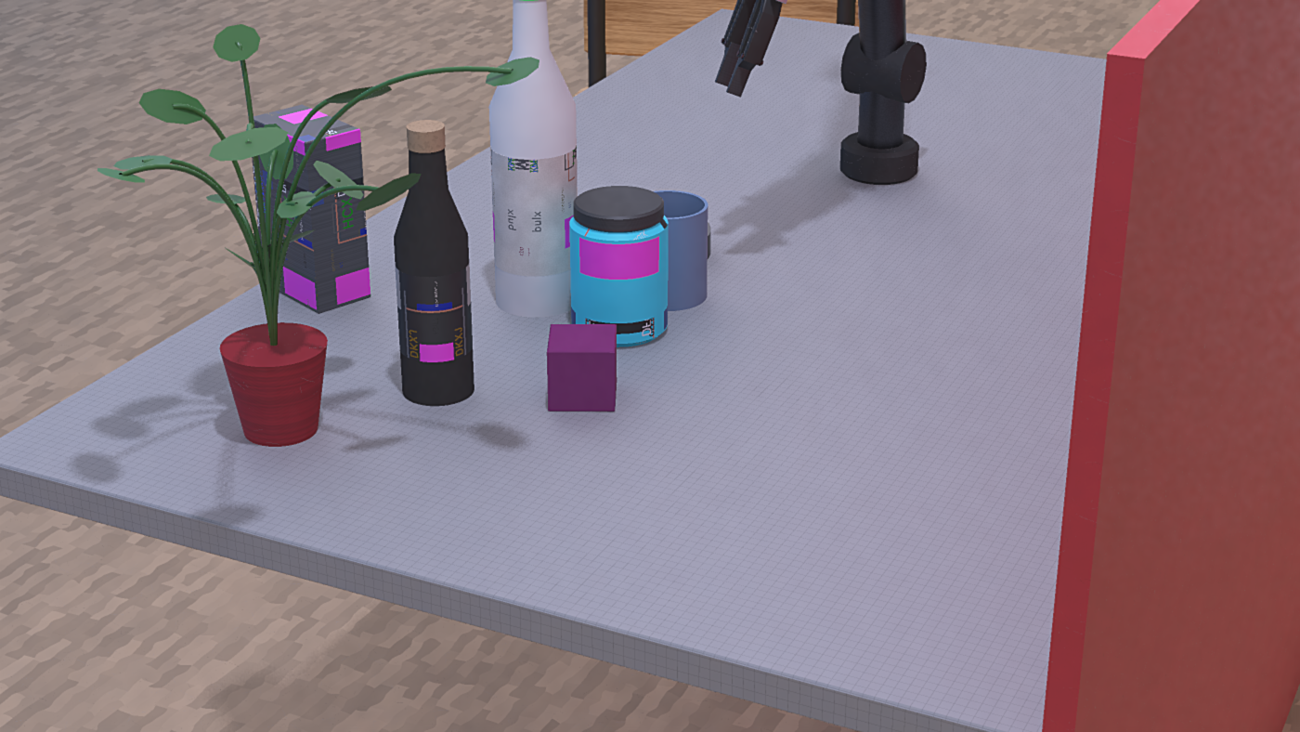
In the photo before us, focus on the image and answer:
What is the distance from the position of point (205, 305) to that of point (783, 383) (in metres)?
2.06

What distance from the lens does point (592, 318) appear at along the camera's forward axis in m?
1.80

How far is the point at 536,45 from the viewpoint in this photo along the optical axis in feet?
5.87

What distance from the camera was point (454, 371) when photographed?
170.3 centimetres

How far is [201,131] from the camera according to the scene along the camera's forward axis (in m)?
4.44

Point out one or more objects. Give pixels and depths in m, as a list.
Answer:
- box [336, 223]: 1.860 m
- cube [581, 368]: 1.684 m

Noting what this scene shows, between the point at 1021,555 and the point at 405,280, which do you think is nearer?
the point at 1021,555

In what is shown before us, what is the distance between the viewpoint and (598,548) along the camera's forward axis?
150.2 centimetres

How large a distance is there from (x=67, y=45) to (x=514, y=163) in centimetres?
350.9

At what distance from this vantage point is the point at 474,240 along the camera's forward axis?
2041mm

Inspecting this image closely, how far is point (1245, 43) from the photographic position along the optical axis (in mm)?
1348

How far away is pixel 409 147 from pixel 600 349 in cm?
22.2

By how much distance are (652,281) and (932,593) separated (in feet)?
1.51

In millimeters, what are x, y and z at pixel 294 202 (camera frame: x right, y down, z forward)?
(-267, -123, 1568)

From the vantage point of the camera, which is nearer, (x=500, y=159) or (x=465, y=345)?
(x=465, y=345)

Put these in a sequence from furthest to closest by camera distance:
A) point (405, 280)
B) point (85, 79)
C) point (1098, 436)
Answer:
1. point (85, 79)
2. point (405, 280)
3. point (1098, 436)

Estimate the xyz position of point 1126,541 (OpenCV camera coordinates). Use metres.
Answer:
(0.297, 0.109, 1.299)

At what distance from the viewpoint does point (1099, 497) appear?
3.919 ft
